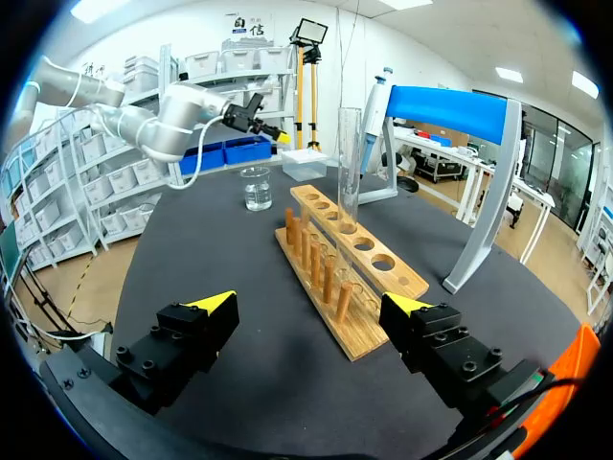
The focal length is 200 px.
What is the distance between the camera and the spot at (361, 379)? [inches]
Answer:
Roughly 5.8 inches.
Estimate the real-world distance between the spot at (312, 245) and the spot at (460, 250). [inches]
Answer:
Roughly 11.3 inches.
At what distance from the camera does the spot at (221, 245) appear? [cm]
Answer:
Roughly 33.0 centimetres.
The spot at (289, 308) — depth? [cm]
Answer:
Roughly 22.7 centimetres.
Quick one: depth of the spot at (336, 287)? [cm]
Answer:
Roughly 23.5 centimetres.
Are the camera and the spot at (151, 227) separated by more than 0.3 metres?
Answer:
Yes.
